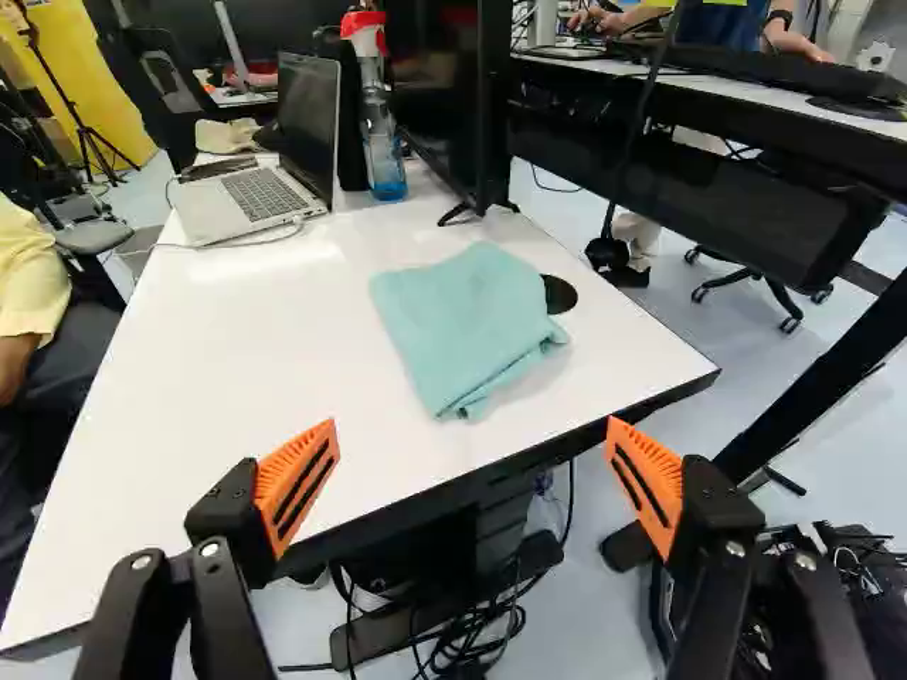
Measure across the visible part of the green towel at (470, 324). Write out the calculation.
Physical size ≈ 17.4 cm
Endpoints: (403, 357), (543, 289)
Apparent size = √((543 - 403)² + (357 - 289)²) = 156 px
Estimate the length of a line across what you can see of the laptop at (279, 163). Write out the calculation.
Physical size ≈ 31.0 cm
Endpoints: (220, 240), (339, 87)
Apparent size = √((339 - 220)² + (240 - 87)²) = 194 px
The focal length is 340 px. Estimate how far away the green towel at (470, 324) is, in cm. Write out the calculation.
Distance = focal length × physical size / apparent size = 340 × 17.4 / 156 = 37.9 cm
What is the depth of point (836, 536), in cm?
75.5
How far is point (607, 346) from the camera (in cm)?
36.3
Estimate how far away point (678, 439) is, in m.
1.139
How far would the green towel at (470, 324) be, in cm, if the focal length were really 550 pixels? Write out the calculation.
Distance = focal length × physical size / apparent size = 550 × 17.4 / 156 = 61.3 cm
